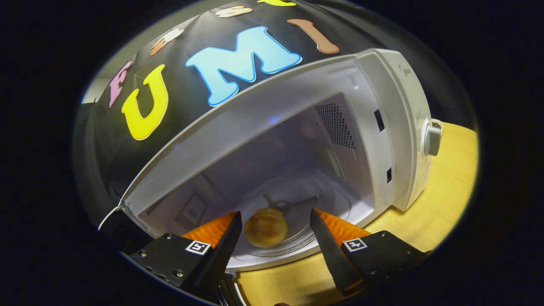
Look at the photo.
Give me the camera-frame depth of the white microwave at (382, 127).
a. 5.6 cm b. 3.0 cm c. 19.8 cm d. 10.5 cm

d

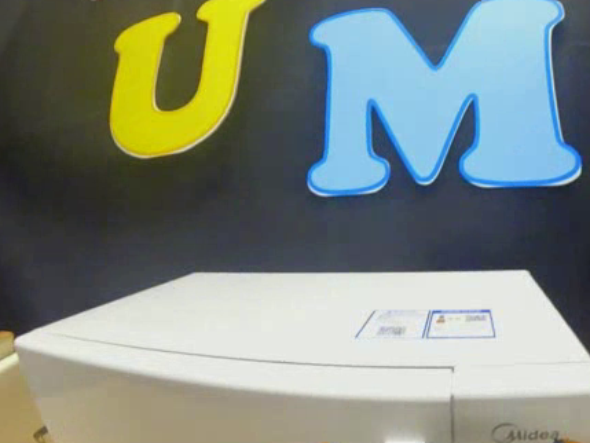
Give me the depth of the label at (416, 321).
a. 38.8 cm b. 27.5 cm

b

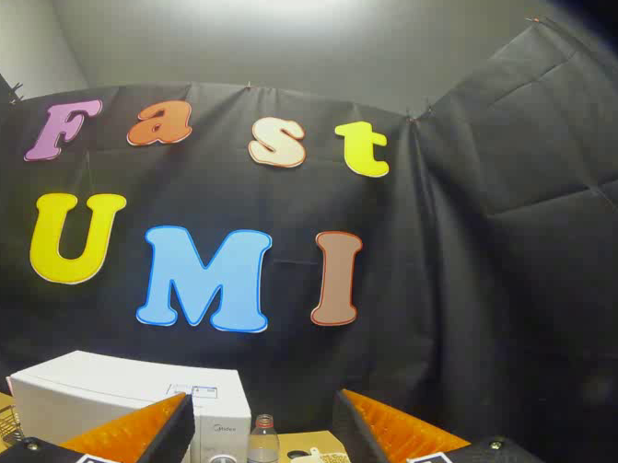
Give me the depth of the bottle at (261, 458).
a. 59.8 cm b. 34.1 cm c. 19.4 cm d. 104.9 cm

b

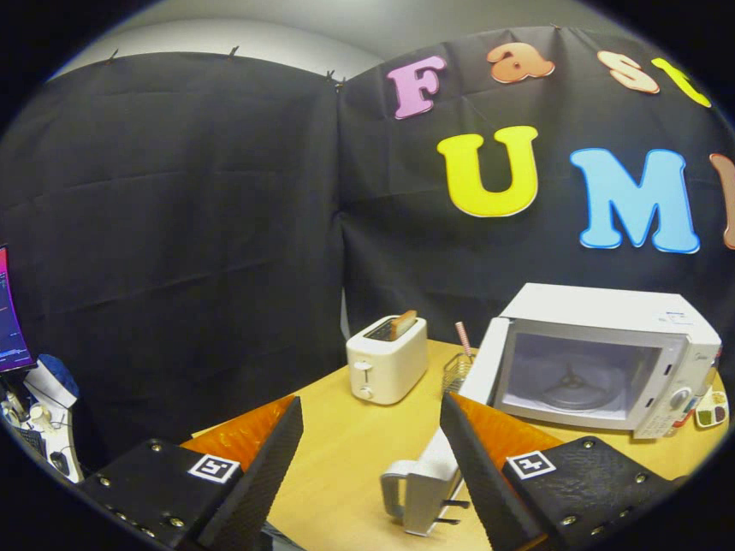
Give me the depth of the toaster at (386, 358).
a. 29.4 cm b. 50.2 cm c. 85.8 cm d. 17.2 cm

b

